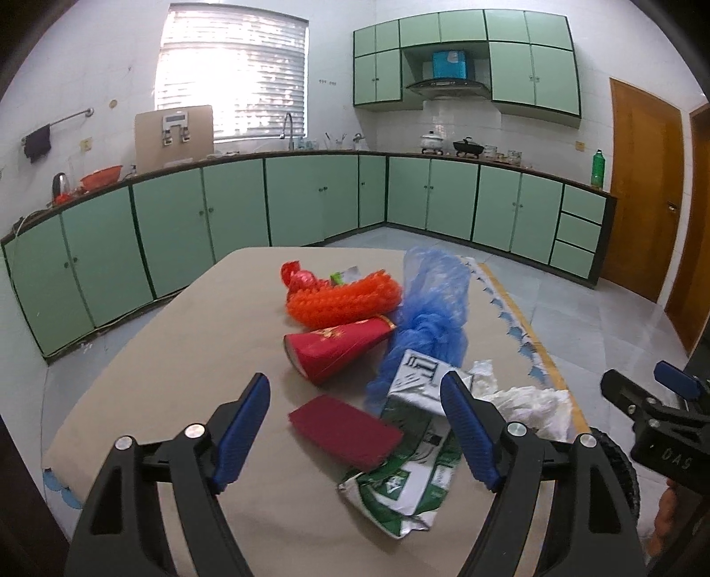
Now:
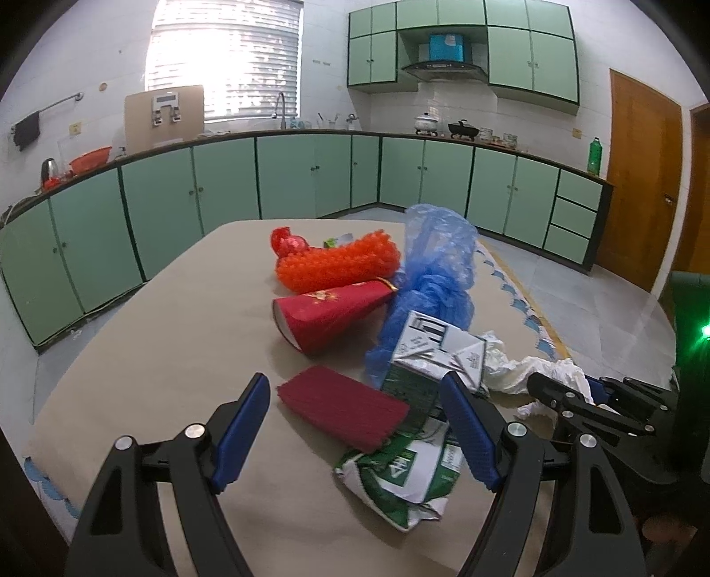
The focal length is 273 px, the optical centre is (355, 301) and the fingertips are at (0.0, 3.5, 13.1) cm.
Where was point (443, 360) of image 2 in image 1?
[433, 393]
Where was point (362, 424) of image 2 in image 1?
[362, 447]
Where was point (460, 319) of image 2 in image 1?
[453, 353]
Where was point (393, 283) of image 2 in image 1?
[393, 321]
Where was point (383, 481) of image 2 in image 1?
[379, 496]
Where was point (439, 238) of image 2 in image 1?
[435, 279]
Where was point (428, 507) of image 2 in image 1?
[419, 519]
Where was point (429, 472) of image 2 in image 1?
[421, 488]
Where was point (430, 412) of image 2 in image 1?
[423, 437]
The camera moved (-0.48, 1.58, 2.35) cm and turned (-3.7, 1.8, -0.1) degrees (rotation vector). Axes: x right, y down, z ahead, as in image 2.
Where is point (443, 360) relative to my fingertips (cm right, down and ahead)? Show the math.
Same point in image 1: (433, 393)
Lens distortion: small
Corrected for the turn = (433, 393) rotated by (3.7, -1.8, 0.1) degrees = (422, 373)
Shift in x = 422 - 443 = -21 px
Pixels from centre = 422 - 355 = 67 px
Depth = (focal length * move right - pixels from centre * move ahead) / shift = (273 * (-0.48) - 67 * 2.35) / (-21) = (-131.04 - 157.45) / (-21) = -288.49 / (-21) = 13.7 cm
Right of the camera: about 4.7 cm
Down from the camera: about 3.1 cm
Offset = (right, down, depth) - fingertips = (4.7, 3.1, 13.7) - (0.0, 3.5, 13.1) = (4.7, -0.4, 0.6) cm
Between the fingers? maybe
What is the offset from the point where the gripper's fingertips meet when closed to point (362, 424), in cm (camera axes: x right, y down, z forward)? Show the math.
Same point in image 1: (362, 447)
Lens distortion: too large to triangulate
Estimated depth: about 13.7 cm
Right of the camera: about 0.4 cm
Down from the camera: about 6.7 cm
Offset = (right, down, depth) - fingertips = (0.4, 6.7, 13.7) - (0.0, 3.5, 13.1) = (0.4, 3.2, 0.6) cm
Between the fingers? no
